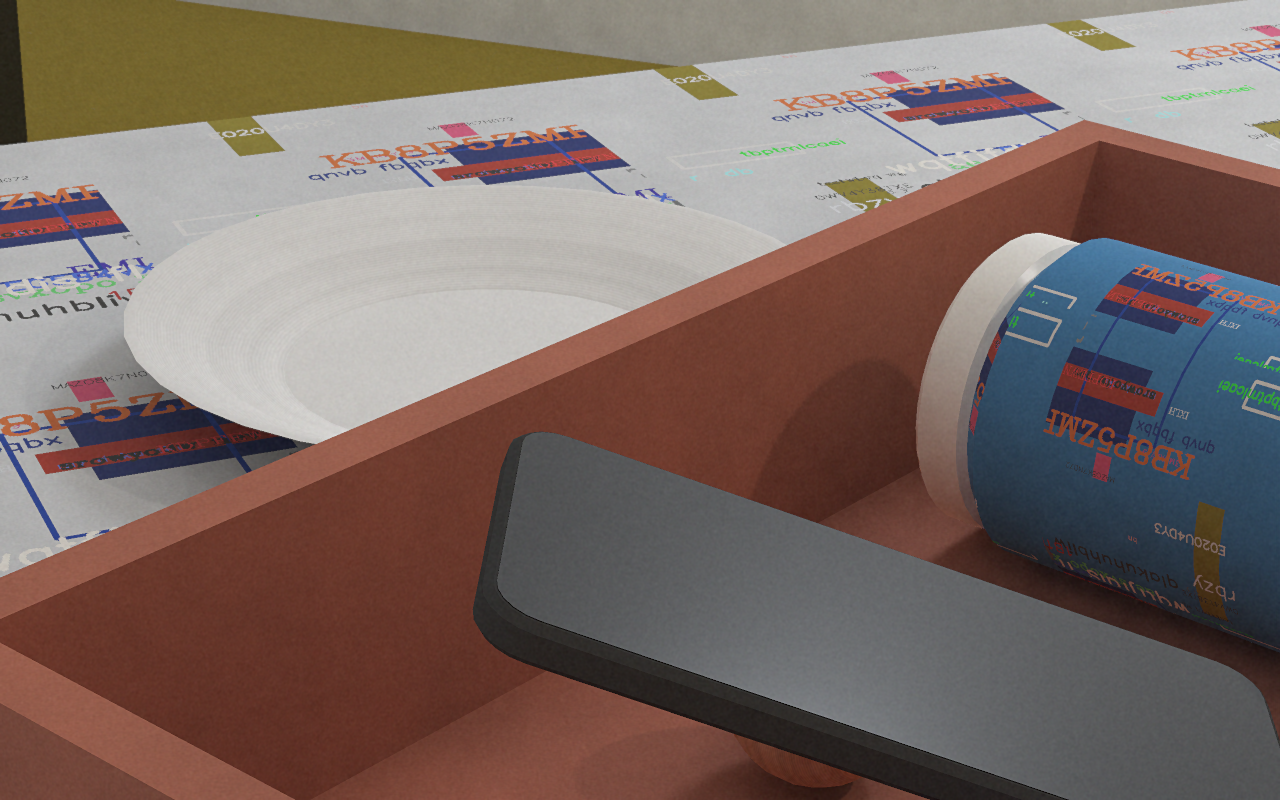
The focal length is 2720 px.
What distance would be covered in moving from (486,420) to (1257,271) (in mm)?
249

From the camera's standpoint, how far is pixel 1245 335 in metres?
0.606

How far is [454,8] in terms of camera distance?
12.454 feet

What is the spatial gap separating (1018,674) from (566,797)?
4.84 inches

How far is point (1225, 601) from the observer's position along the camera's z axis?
60.7 cm

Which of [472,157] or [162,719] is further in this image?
[472,157]

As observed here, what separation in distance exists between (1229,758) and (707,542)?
3.97 inches

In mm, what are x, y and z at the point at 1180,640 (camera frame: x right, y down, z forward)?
(126, 56, 636)

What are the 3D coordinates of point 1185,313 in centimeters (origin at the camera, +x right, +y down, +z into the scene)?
(12.3, -2.0, 61.6)

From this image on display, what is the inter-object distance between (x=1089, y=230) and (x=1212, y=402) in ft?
0.533

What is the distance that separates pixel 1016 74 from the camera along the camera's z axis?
1.053 metres

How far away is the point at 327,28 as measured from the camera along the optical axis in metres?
3.839

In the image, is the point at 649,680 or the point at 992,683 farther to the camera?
the point at 992,683

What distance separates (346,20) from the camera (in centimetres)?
386.6

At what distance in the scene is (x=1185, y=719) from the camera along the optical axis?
493mm

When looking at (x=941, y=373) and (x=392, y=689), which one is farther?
(x=941, y=373)

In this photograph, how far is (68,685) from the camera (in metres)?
0.466
